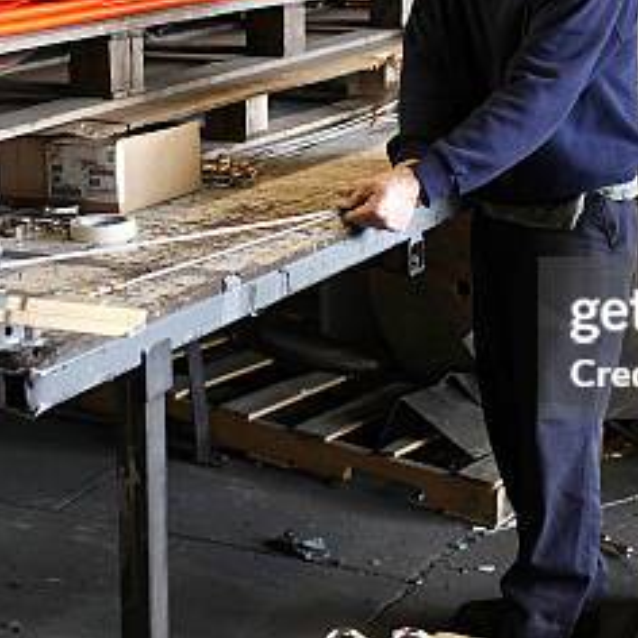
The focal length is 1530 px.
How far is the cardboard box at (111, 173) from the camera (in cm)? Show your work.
Edges: (0, 180), (202, 161)
True size ≈ 37.7 cm
Size in the image = √((202 - 0)² + (180 - 161)²) = 203 px
Distance from the camera = focal length × true size / size in the image = 1530 × 37.7 / 203 = 284.1 cm
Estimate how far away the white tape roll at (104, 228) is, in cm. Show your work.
Edges: (69, 232), (138, 227)
True size ≈ 11.8 cm
Size in the image = √((138 - 69)² + (232 - 227)²) = 69 px
Distance from the camera = focal length × true size / size in the image = 1530 × 11.8 / 69 = 261.7 cm
